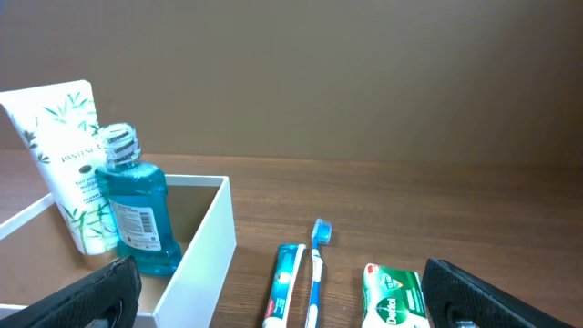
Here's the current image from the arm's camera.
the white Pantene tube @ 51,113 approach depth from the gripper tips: 19.9 cm
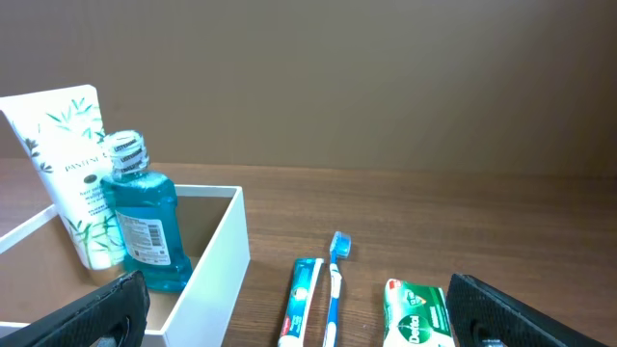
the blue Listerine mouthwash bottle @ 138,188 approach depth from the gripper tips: 17.8 cm
